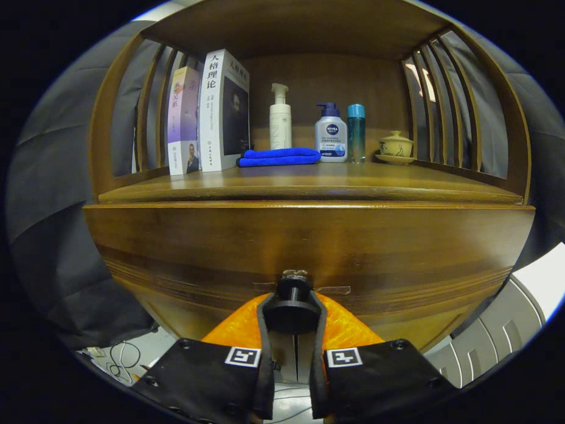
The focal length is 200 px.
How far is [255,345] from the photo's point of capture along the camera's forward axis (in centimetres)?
7.3

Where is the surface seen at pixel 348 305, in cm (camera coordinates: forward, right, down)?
(14.3, 5.4, 9.0)

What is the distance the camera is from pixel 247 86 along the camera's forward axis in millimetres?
354

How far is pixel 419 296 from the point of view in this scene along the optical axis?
13.2 centimetres

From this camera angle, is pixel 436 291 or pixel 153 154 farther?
pixel 153 154

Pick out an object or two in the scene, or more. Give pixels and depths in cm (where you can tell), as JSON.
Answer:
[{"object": "small lidded cup", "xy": [395, 146], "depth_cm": 32.3}, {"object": "folded blue cloth", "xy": [279, 157], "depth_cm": 31.0}, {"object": "knob", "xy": [293, 294]}, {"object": "drawer", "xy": [305, 246], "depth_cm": 13.2}, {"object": "countertop", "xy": [305, 184]}, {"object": "teal bottle", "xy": [356, 131], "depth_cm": 33.4}]

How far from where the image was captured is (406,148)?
1.044ft

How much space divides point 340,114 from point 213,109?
300mm

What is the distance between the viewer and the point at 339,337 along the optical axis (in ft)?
0.250

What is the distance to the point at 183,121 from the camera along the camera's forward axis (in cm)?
26.7

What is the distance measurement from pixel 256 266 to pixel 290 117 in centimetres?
33.0

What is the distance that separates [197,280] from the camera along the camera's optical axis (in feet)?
0.524

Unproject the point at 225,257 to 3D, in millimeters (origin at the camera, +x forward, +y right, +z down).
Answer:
(145, -44, 40)

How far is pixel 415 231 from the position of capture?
116 millimetres

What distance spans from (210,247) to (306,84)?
0.472 m

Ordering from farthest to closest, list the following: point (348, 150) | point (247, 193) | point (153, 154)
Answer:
1. point (348, 150)
2. point (153, 154)
3. point (247, 193)

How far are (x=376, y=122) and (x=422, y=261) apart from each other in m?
0.419

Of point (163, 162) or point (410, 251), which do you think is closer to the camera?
point (410, 251)
